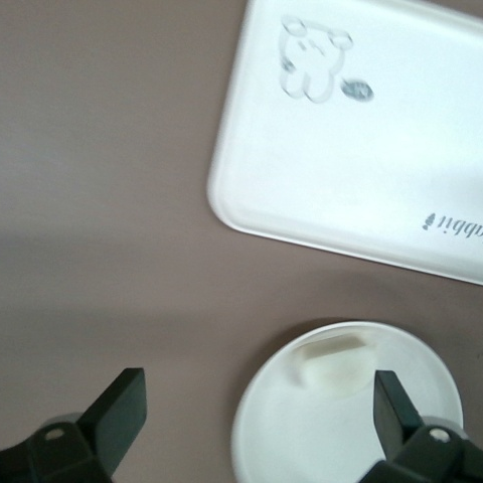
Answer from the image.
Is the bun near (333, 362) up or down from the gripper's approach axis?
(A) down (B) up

(A)

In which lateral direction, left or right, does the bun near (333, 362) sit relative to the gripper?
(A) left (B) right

(B)

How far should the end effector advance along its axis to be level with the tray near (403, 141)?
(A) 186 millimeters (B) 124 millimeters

(A)

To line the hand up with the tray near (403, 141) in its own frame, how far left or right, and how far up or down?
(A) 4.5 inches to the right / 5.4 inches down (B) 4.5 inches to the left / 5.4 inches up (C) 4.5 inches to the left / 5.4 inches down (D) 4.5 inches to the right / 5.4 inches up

(D)

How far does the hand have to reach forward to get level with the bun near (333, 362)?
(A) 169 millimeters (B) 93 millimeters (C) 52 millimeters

(A)

